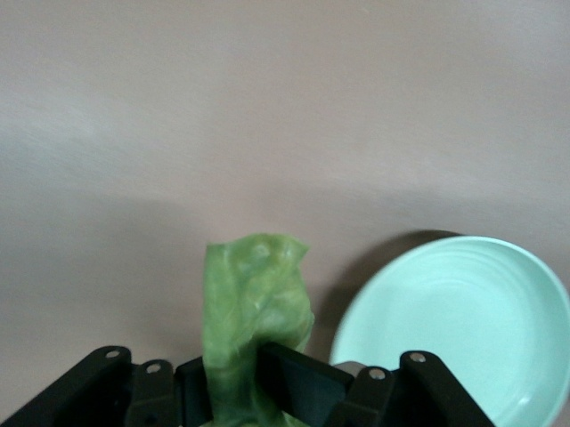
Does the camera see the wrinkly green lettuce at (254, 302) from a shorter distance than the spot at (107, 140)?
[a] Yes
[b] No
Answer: [a]
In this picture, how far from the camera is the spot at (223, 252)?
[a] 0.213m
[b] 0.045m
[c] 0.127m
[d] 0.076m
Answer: [c]
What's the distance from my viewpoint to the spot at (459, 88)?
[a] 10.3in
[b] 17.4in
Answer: [a]
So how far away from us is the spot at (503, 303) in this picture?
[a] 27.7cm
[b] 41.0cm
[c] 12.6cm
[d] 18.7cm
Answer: [a]
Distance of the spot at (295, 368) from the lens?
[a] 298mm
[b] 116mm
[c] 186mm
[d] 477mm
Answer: [b]
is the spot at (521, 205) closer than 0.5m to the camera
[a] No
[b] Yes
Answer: [b]
